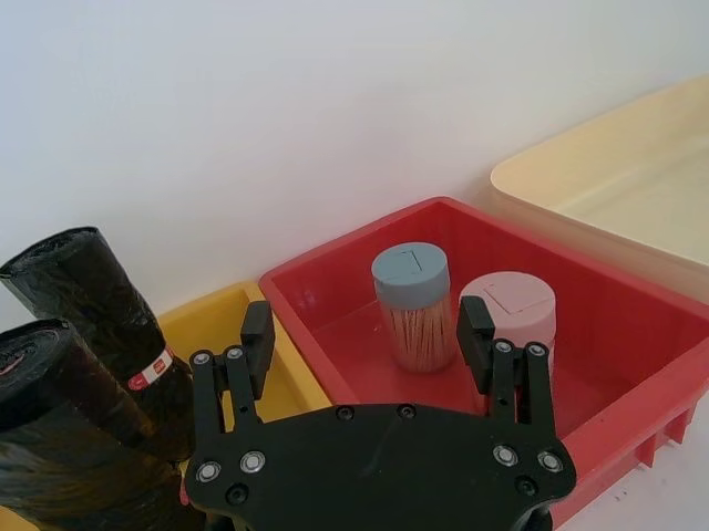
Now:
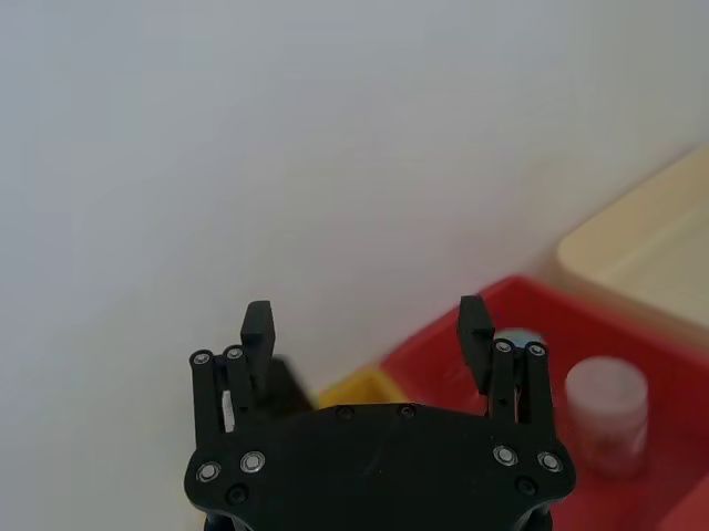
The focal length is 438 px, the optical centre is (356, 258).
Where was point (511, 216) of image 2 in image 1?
[441, 124]
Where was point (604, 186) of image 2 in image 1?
[556, 112]
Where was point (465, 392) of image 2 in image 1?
[363, 323]
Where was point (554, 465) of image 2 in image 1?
on the gripper
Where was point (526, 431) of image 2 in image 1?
on the gripper
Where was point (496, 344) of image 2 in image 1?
on the gripper
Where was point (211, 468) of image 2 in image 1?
on the gripper
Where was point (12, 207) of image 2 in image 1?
out of view
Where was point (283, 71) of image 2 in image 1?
out of view
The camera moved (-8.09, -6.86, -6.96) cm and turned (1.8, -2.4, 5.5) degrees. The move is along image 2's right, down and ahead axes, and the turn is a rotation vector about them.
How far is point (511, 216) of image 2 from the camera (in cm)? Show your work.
Match in image 1: (441, 124)
Lens distortion: small
With the camera's turn undone = (441, 124) rotated by (-1.8, 2.4, -5.5) degrees = (447, 129)
Disparity in y = 129 - 216 = -87 px
Pixels from centre = 129 - 258 = -129 px
Depth = (focal length · move down - pixels from centre · move ahead) / disparity = (438 · (-6.86) - (-129) · (-6.96)) / (-87) = (-3004.68 - 897.84) / (-87) = -3902.52 / (-87) = 44.9 cm
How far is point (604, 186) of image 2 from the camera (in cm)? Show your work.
Match in image 1: (556, 112)
Lens distortion: small
With the camera's turn undone = (556, 112) rotated by (-1.8, 2.4, -5.5) degrees = (562, 105)
Disparity in y = 105 - 186 = -81 px
Pixels from centre = 105 - 258 = -153 px
Depth = (focal length · move down - pixels from centre · move ahead) / disparity = (438 · (-6.86) - (-153) · (-6.96)) / (-81) = (-3004.68 - 1064.88) / (-81) = -4069.56 / (-81) = 50.2 cm
